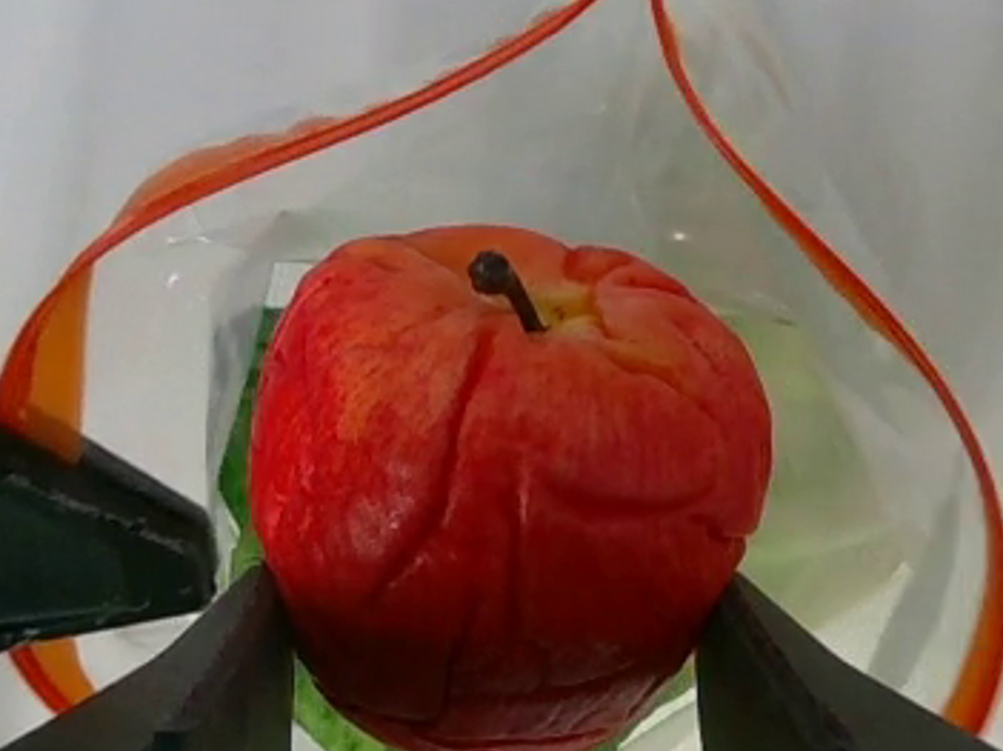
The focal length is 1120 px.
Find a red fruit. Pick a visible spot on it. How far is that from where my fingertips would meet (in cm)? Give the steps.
Where the fingertips would meet: at (501, 592), depth: about 14.9 cm
Red fruit: at (507, 506), depth: about 11.8 cm
Ahead = object depth - fingertip depth = 11.8 - 14.9 = -3.1 cm
Right of the fingertips: about 0.1 cm
Down from the fingertips: about -1.3 cm
Straight-line distance = sqrt(ahead^2 + right^2 + down^2) = sqrt((-3.1)^2 + 0.1^2 + (-1.3)^2) = 3.4 cm
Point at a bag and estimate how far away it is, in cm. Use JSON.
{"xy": [632, 121], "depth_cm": 36.9}
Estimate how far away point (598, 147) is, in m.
0.374
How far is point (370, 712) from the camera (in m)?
0.136
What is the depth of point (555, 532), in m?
0.119
